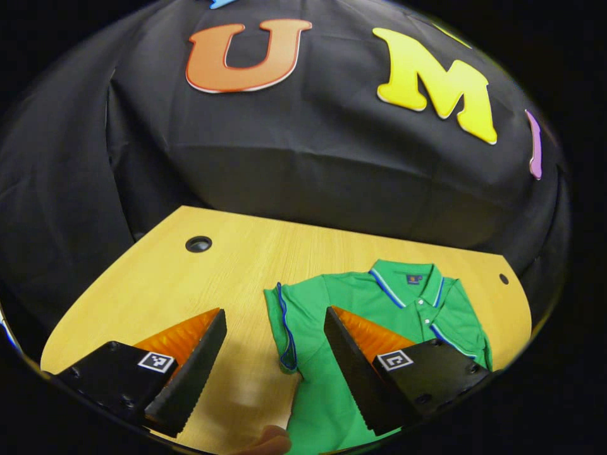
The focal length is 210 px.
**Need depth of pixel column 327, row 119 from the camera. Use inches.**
13.8 in

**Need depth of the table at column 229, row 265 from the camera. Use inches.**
12.4 in

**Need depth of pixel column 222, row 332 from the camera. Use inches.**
4.7 in

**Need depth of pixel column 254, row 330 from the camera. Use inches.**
8.5 in

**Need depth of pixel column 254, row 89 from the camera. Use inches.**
12.6 in

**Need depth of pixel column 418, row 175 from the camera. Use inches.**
15.2 in

